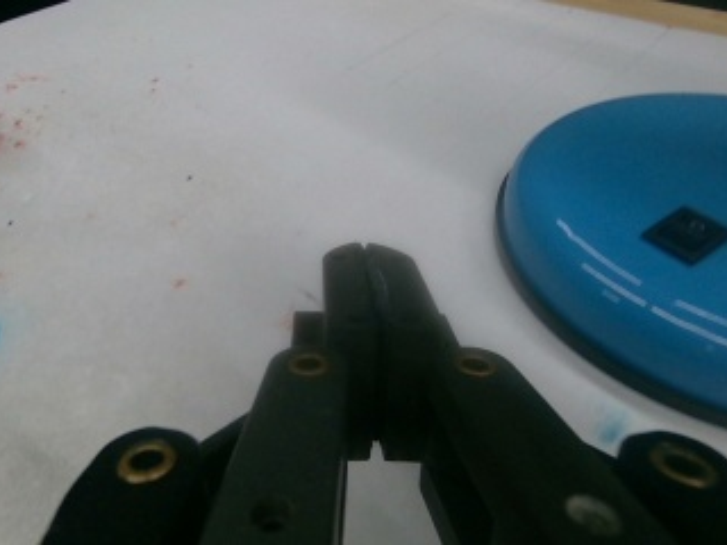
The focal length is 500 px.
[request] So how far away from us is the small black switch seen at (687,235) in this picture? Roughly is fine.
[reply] roughly 0.15 m
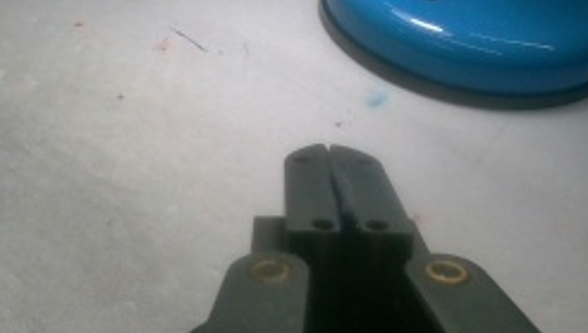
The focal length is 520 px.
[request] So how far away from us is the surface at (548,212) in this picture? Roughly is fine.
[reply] roughly 0.17 m
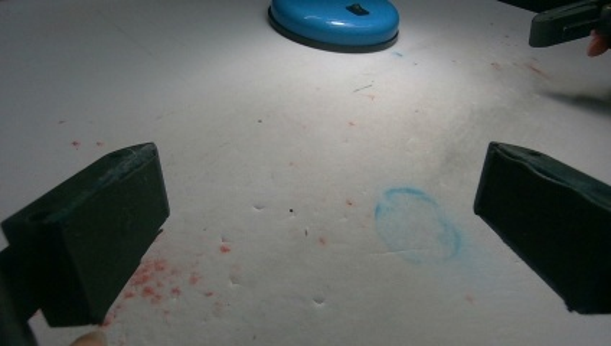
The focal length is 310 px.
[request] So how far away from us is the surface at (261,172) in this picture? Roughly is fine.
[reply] roughly 0.18 m
